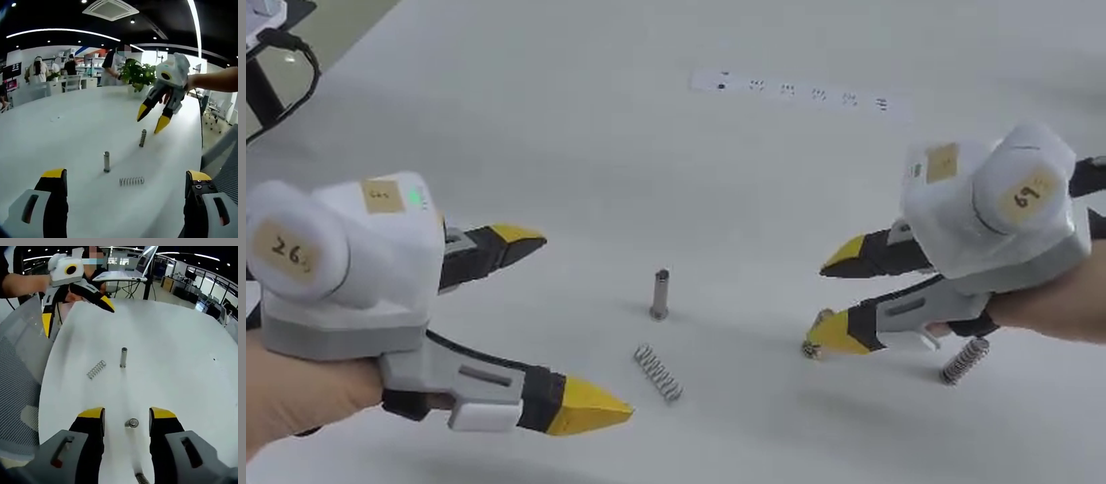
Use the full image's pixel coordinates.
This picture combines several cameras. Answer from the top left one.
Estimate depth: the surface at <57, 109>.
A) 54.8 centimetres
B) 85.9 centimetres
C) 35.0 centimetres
A
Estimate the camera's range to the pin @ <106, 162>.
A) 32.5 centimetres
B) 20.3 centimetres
B
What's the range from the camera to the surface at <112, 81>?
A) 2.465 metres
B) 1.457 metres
B
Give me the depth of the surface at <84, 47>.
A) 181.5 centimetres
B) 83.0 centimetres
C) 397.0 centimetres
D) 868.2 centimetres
C
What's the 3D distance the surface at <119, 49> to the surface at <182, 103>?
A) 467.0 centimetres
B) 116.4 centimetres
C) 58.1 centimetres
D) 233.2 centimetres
B
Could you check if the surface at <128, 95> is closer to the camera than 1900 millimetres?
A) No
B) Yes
B
